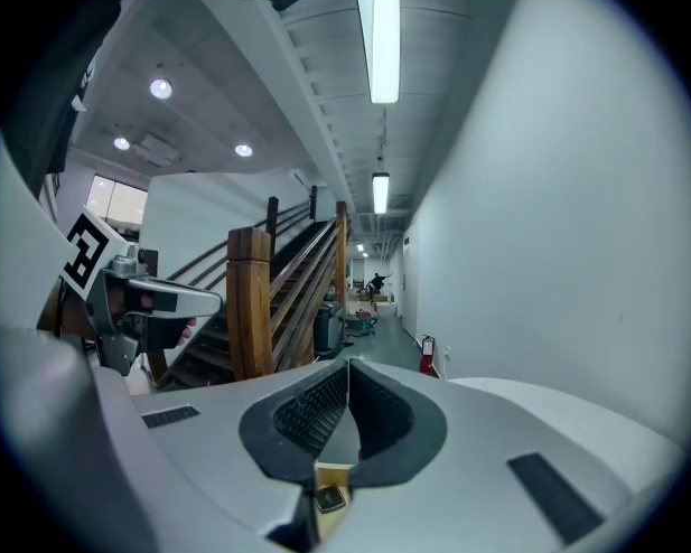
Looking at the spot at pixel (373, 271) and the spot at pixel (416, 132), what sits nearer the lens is the spot at pixel (416, 132).
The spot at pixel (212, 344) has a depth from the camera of 157 centimetres.
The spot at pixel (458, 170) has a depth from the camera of 109 centimetres.
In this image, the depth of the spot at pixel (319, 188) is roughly 547 centimetres.
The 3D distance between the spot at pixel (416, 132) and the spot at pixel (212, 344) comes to 328 centimetres.
